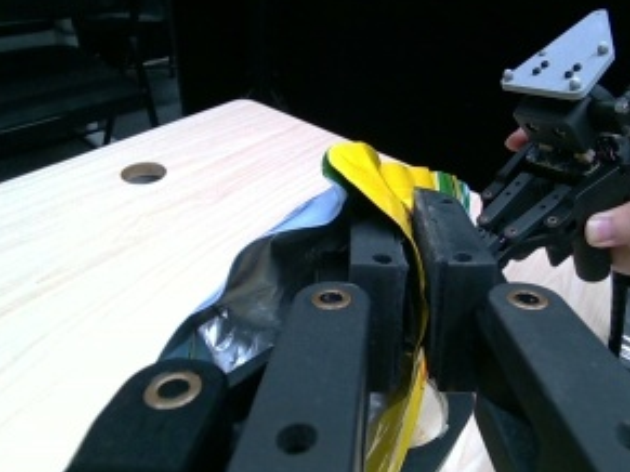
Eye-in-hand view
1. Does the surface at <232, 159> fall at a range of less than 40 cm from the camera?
Nope
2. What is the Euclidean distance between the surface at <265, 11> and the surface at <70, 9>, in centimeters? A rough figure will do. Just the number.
54
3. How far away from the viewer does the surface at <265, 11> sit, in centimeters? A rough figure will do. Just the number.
145
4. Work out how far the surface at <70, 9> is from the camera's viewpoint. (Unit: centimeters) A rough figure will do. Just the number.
113
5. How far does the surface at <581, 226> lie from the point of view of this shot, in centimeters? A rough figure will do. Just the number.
25
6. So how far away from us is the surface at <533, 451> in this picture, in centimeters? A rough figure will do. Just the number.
6
